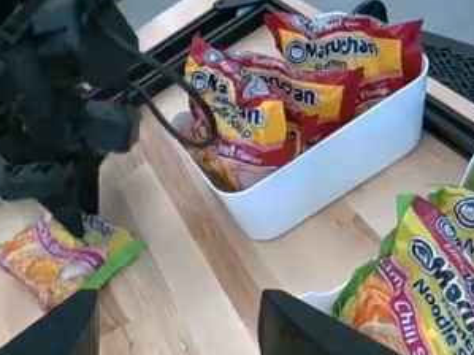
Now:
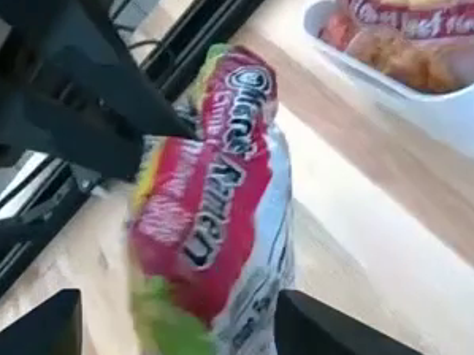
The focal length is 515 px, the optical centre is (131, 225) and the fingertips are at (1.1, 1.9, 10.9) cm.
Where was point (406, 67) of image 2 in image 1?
[217, 170]
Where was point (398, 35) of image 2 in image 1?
[215, 150]
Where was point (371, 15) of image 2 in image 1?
[204, 133]
